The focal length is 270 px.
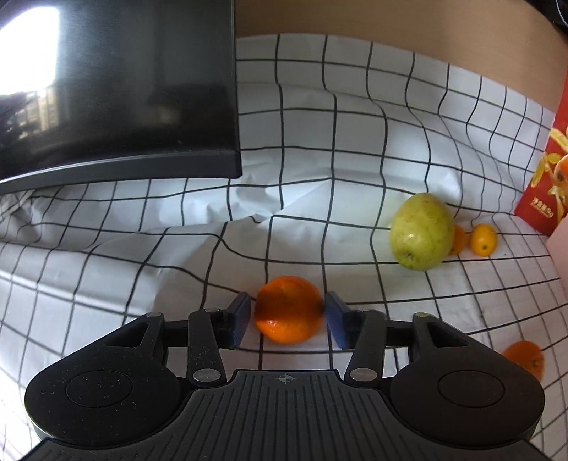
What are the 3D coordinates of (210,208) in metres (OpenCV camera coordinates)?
(-0.065, -0.023, 0.228)

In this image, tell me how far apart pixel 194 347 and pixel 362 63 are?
0.913 feet

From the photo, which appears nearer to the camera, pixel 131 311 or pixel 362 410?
pixel 362 410

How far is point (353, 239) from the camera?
232 millimetres

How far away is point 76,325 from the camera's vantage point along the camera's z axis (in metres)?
0.125

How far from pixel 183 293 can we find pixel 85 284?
0.239 ft

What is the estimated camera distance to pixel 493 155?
26.8 cm

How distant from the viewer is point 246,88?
211mm

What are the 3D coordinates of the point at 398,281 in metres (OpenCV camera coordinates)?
(0.097, 0.040, 0.209)

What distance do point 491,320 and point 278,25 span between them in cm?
34.0

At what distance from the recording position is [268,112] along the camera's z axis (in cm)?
21.8

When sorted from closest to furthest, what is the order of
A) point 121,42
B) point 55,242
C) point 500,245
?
1. point 121,42
2. point 55,242
3. point 500,245

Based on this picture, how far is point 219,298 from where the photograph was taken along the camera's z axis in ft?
0.562

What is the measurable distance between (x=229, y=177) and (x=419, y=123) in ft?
0.649

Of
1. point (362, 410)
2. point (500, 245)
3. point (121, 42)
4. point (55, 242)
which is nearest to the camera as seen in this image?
point (362, 410)

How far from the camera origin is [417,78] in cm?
22.4

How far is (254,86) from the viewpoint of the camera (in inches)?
8.36

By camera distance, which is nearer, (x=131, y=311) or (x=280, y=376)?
(x=280, y=376)

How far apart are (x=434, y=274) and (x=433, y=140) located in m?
0.130

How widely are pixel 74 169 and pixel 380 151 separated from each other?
0.262 m

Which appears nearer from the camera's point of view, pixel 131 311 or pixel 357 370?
pixel 357 370

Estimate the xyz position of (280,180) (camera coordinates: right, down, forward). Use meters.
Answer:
(-0.003, -0.048, 0.234)

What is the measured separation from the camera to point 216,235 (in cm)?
19.7
